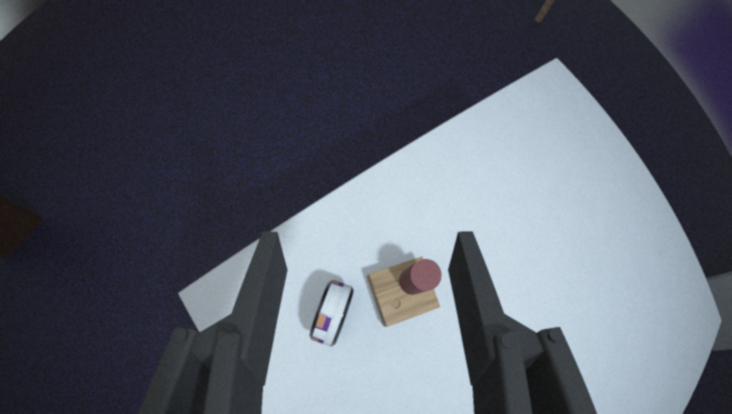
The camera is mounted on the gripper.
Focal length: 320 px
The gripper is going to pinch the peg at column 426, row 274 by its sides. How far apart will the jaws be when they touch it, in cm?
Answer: around 3.9 centimeters
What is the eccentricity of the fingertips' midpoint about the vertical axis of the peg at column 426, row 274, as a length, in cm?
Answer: around 10.0 centimeters
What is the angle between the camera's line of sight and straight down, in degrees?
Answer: around 20 degrees
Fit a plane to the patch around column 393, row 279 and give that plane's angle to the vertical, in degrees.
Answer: around 90 degrees
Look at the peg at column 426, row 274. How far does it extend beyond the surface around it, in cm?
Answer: around 6.9 centimeters
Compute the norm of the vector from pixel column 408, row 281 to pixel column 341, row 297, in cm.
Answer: around 8.3 centimeters
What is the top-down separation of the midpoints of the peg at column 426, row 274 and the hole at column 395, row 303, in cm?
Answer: around 4.0 centimeters
